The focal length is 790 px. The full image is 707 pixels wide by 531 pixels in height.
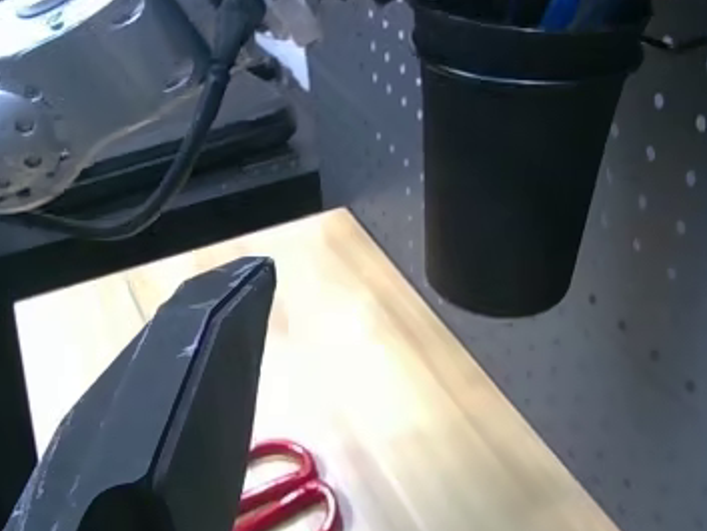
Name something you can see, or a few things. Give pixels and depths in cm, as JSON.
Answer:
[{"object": "black cup holder", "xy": [521, 151], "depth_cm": 26.1}]

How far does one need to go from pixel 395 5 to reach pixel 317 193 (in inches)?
22.57

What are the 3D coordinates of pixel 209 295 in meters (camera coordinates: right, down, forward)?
(-0.019, 0.004, 0.109)

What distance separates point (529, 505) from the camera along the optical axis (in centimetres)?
47.3

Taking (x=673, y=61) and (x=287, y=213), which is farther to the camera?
(x=287, y=213)

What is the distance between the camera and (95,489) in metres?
0.079

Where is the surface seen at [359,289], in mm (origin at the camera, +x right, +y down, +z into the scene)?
(5, 20, 659)

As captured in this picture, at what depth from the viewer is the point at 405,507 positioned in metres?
0.480

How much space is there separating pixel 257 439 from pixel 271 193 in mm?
555

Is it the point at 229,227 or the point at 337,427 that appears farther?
the point at 229,227

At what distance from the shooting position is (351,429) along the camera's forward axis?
536 mm

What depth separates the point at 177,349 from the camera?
0.320ft

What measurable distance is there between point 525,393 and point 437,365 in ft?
0.277

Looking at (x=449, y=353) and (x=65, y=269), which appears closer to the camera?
(x=449, y=353)

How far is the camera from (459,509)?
1.558ft

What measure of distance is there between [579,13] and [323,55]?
45.0 cm

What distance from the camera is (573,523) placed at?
459 mm

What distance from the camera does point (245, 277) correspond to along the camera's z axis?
11.6 centimetres
